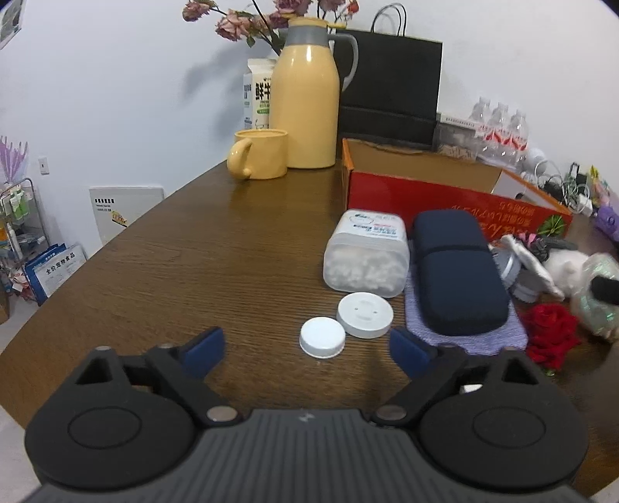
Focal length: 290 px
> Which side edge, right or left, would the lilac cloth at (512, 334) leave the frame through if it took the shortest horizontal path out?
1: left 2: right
2
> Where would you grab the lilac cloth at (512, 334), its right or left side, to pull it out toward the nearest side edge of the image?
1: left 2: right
2
